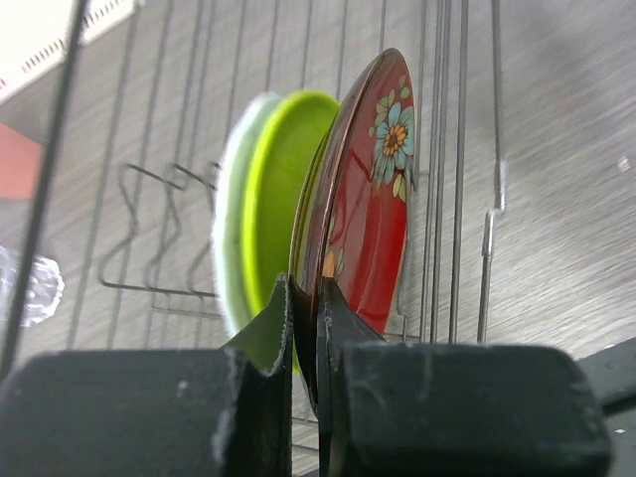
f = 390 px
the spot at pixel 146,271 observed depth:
33.1 cm
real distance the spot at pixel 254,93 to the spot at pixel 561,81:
23.5 cm
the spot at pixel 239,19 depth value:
35.6 cm
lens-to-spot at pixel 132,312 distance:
32.8 cm
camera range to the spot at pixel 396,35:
31.0 cm
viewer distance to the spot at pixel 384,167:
18.6 cm
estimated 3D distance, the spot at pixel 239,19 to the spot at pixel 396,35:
14.7 cm
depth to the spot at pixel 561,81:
26.9 cm
